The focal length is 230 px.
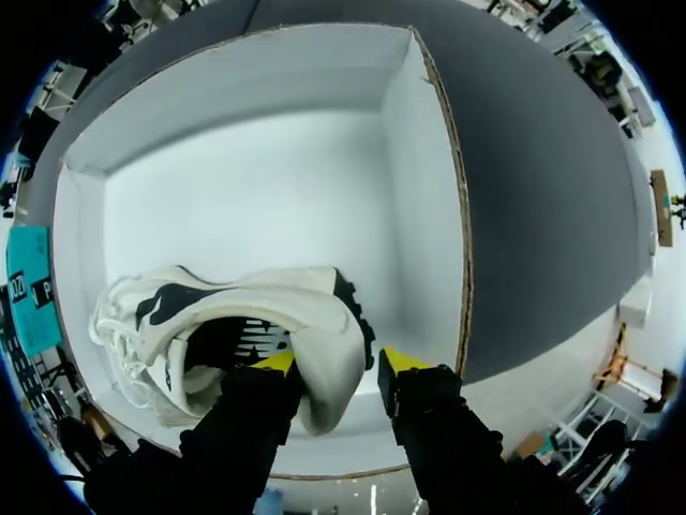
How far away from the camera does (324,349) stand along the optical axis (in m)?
0.093

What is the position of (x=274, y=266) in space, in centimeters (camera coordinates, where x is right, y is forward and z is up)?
(-5.8, 18.6, -0.3)

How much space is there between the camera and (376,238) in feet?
0.614

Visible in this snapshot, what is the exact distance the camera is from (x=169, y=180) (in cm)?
17.3

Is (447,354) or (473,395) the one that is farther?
(473,395)

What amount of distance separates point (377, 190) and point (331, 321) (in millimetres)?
125

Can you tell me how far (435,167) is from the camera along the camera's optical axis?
4.32 inches

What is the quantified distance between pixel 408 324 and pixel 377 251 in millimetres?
67

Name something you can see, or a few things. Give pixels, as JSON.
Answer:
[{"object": "white sneaker", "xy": [300, 295]}]

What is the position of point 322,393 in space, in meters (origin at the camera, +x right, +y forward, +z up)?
(-0.009, 0.085, -0.055)

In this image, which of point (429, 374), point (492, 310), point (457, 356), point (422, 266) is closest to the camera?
point (429, 374)

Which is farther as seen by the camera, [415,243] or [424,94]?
[415,243]

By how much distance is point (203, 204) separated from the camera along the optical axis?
0.583 feet

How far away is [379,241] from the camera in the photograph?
188 mm

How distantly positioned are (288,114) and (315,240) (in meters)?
0.125

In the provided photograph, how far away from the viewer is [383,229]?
187 millimetres

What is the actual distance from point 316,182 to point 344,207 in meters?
0.032

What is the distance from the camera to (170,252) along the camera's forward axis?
179 mm
